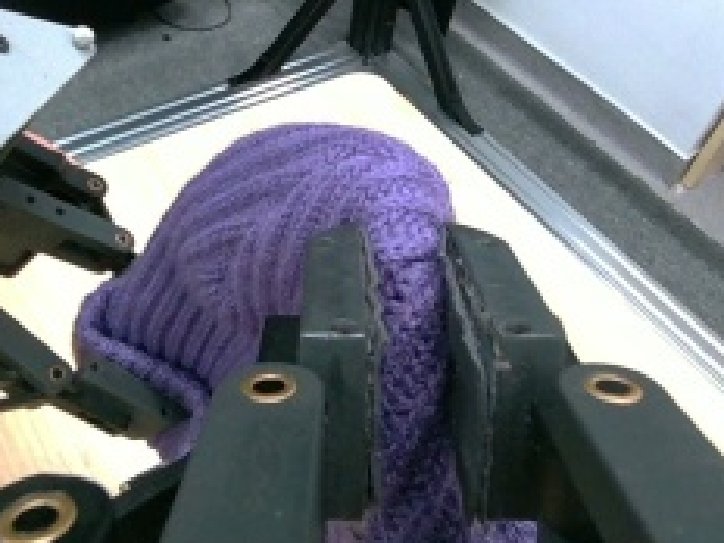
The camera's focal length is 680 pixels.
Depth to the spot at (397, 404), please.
95 mm
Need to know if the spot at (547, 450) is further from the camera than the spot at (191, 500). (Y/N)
Y
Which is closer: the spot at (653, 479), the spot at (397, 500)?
the spot at (653, 479)
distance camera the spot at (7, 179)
212 mm
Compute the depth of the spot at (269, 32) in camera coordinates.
1623 mm
